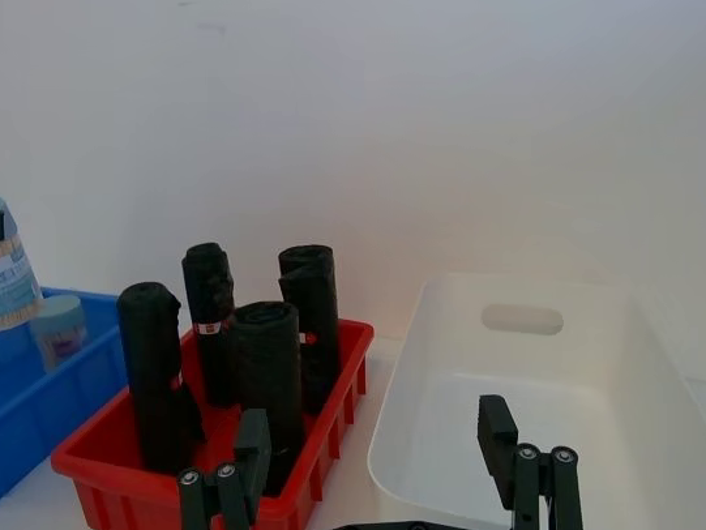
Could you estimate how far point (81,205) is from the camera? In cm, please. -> 68.9
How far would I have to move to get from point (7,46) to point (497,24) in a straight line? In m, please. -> 0.581
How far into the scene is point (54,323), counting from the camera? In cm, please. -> 51.9
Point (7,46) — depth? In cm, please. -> 62.6
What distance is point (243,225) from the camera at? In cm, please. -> 62.9
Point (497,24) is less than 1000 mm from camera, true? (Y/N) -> Y
